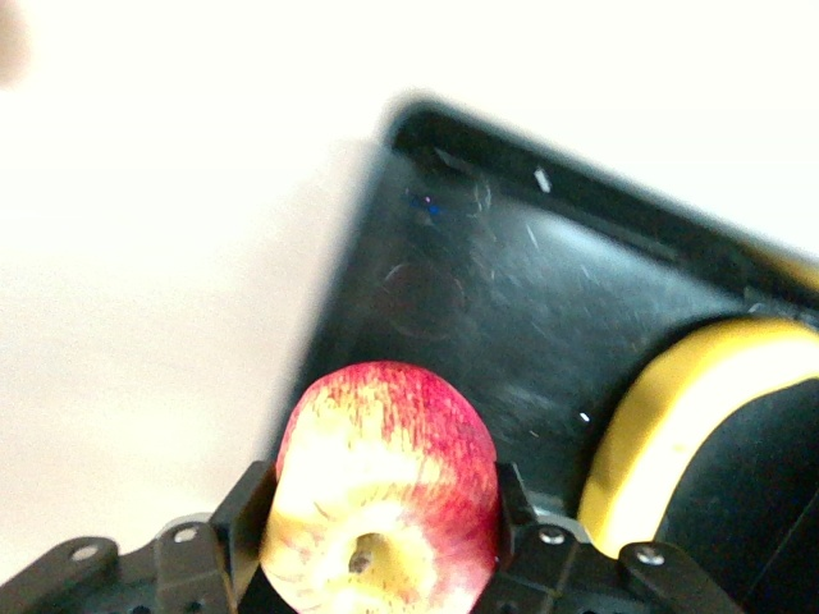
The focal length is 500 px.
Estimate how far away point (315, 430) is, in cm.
14.0
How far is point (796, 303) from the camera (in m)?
0.27
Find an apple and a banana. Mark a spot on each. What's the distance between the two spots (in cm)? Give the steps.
Apple: pixel (381, 523), depth ≈ 12.7 cm
Banana: pixel (730, 363), depth ≈ 24.6 cm
Gap in the image plane ≈ 16.9 cm
Depth gap = 24.6 − 12.7 = 11.9 cm
Total distance = √(gap in the image plane² + depth gap²) = √(16.9² + 11.9²) = 20.7 cm
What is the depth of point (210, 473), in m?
0.32
